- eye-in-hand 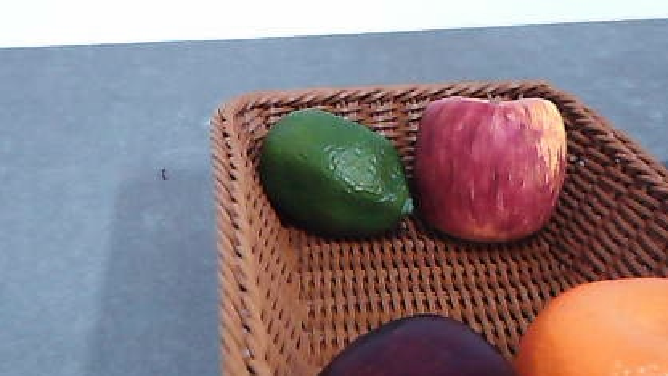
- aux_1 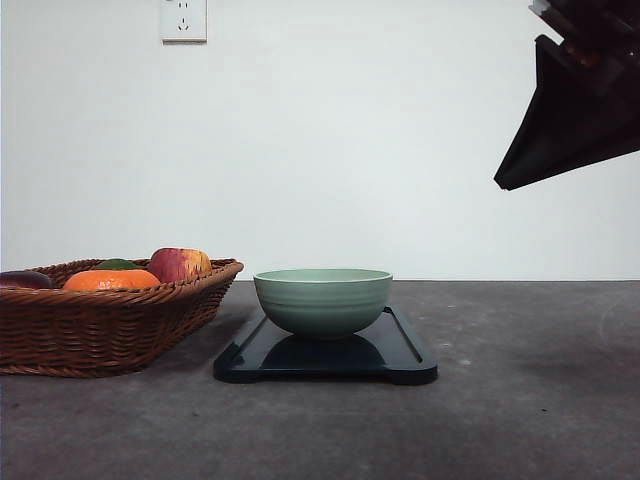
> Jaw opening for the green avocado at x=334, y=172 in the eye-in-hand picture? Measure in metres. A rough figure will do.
roughly 0.06 meters
